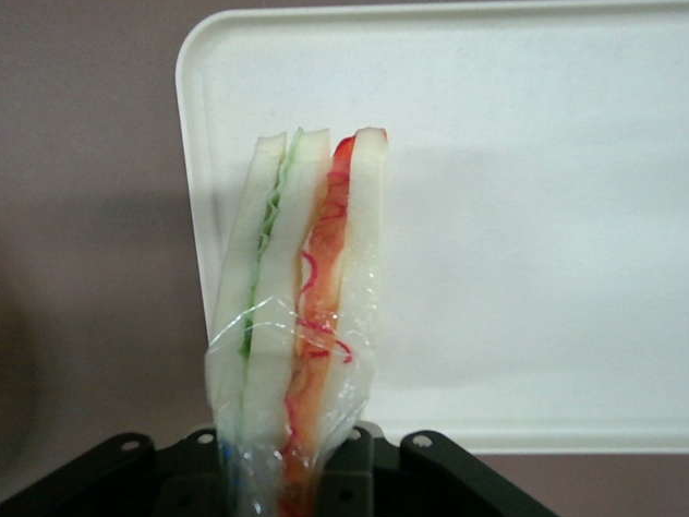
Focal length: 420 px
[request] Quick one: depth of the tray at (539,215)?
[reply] 250 mm
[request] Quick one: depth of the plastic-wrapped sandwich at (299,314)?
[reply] 117 mm
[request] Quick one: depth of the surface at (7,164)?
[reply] 255 mm
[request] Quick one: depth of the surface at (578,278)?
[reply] 259 mm
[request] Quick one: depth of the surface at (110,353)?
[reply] 287 mm
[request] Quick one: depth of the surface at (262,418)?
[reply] 106 mm
